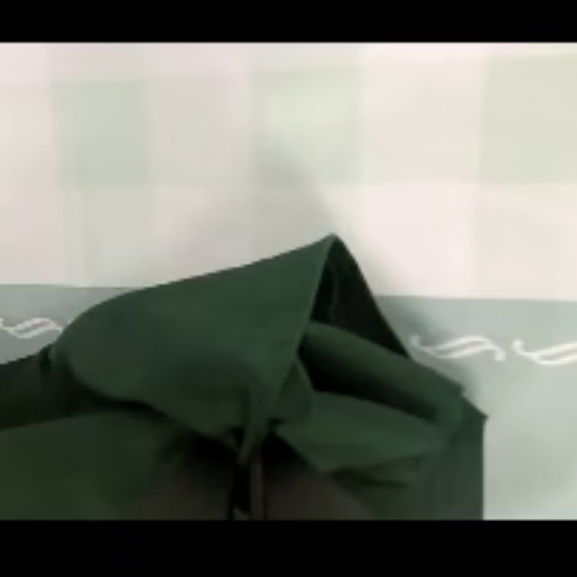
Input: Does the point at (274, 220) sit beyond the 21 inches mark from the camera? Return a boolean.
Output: False
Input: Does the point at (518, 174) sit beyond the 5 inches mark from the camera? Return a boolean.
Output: True
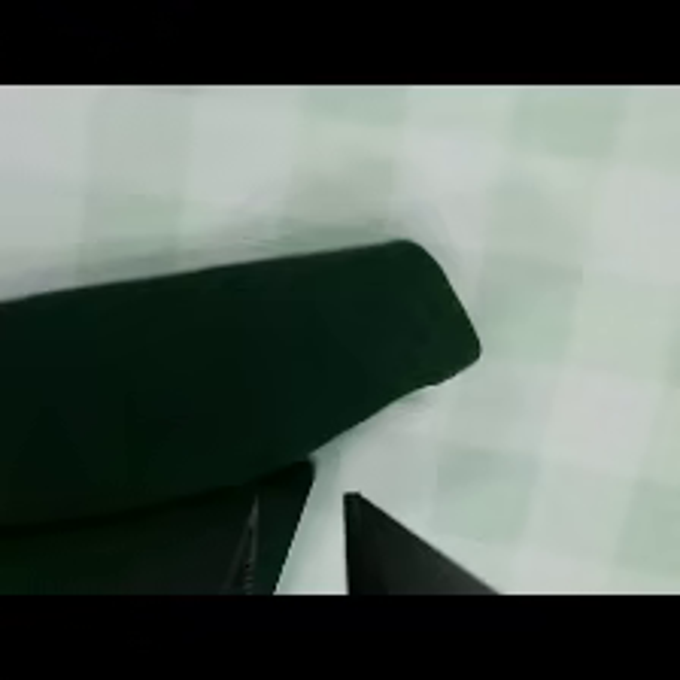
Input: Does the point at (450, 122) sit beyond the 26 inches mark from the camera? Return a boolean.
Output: False
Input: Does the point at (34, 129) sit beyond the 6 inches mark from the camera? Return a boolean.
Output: True
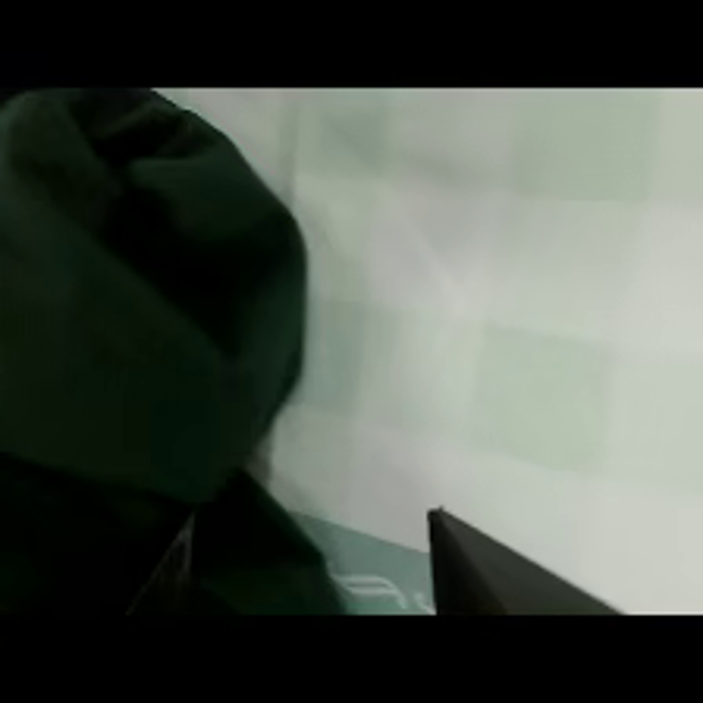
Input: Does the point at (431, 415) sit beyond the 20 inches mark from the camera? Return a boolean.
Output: False
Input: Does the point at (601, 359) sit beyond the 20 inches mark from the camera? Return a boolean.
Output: False
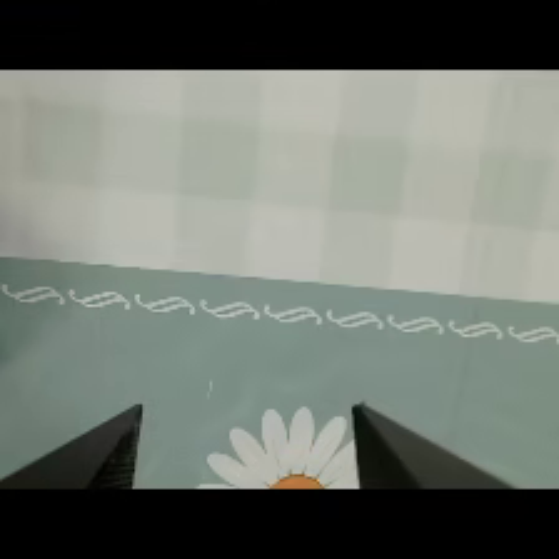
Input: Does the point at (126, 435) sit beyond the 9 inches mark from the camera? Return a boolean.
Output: False
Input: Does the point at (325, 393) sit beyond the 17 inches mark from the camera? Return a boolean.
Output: False
